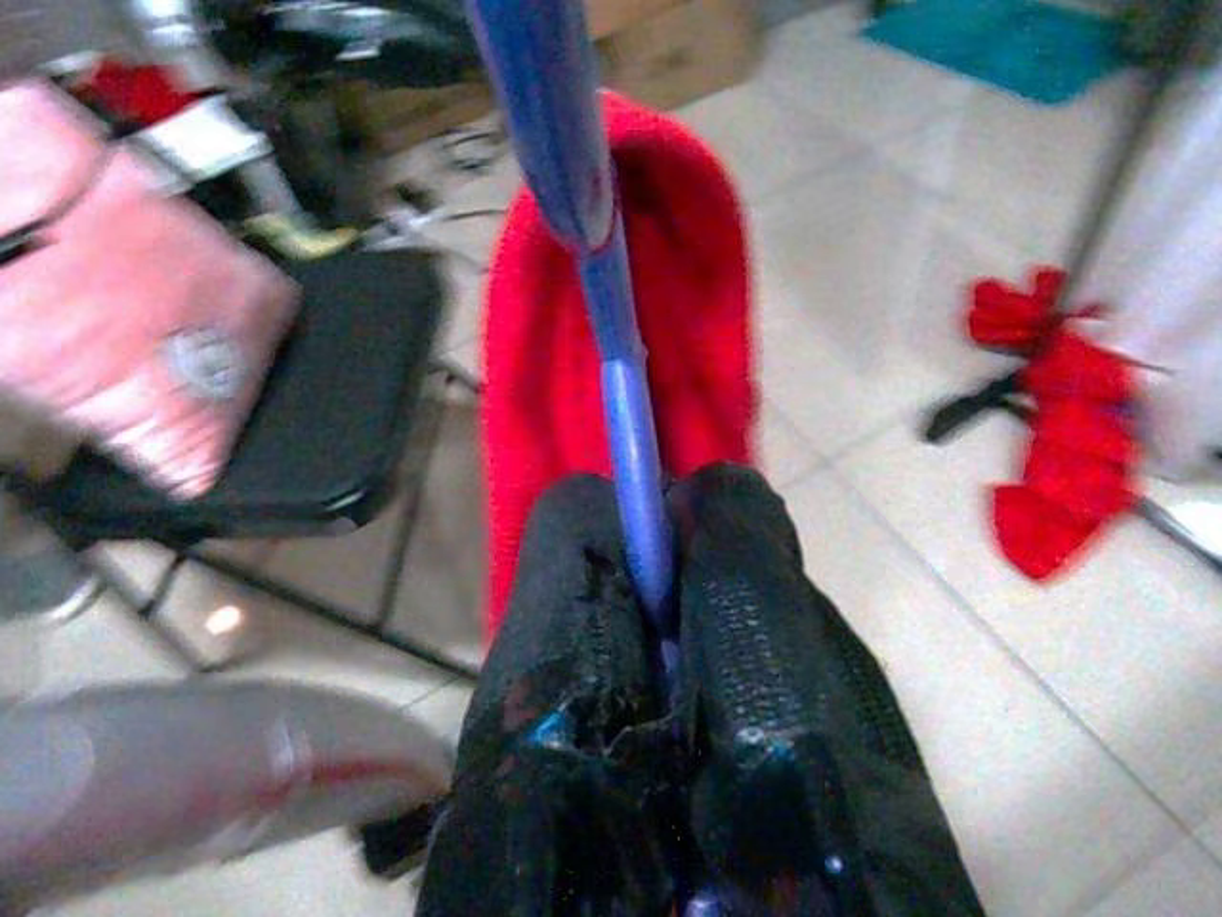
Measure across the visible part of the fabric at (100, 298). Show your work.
True size: about 21.9 cm
Endpoints: (35, 408), (160, 198)
Apparent size = sqrt((160 - 35)^2 + (408 - 198)^2) = 244 px
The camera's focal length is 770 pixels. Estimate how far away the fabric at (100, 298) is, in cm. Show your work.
Distance from the camera = focal length * true size / apparent size = 770 * 21.9 / 244 = 69.1 cm
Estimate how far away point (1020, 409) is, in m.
1.04
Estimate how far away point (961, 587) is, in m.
0.90
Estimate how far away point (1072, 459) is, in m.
0.95
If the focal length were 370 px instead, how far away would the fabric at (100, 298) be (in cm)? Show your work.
Distance from the camera = focal length * true size / apparent size = 370 * 21.9 / 244 = 33.2 cm
